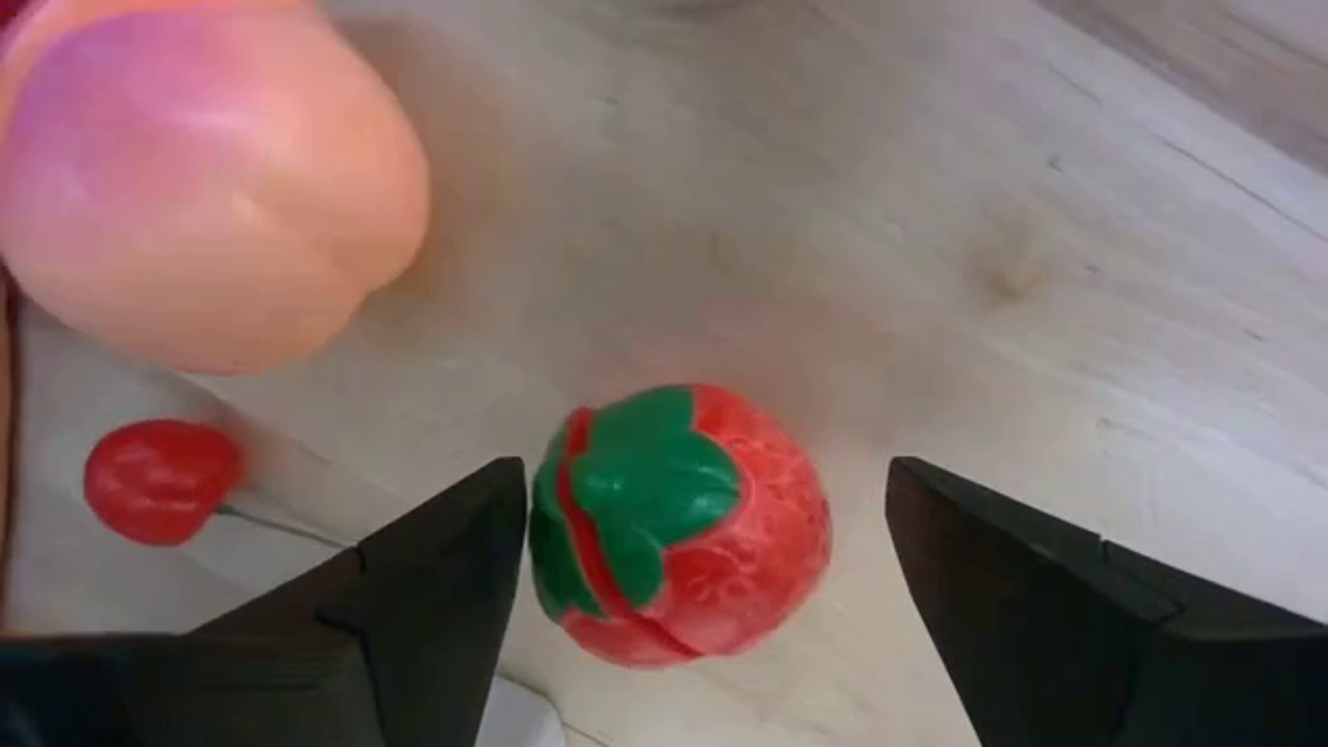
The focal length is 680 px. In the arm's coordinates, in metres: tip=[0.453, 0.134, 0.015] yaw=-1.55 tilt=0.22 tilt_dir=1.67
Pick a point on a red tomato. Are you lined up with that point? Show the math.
Red tomato: at (162, 467)
Spot straight below the gripper: (727, 486)
Gap right in the image: about -0.108 m
Gap up in the image: about -0.008 m (measured parallel to the ground, though from here the point appears above the landing spot)
Image right, in the arm's axes = (cos(yaw), sin(yaw)) = (cos(-1.55), sin(-1.55)) = (0.021, -1.000)
Image up, in the arm's axes = (-sin(yaw), cos(yaw)) = (1.000, 0.021)
Move = gap right * image right + gap up * image up = -0.108 * (0.021, -1.000) + (-0.008) * (1.000, 0.021) = (-0.010, 0.108) m
New position = tip + move = (0.453, 0.134) + (-0.010, 0.108) = (0.443, 0.242) m
Length of the move = sqrt((-0.010)^2 + 0.108^2) = 0.108 m
Lined up (within 0.02 m)? 0.108 >= 0.02, so no
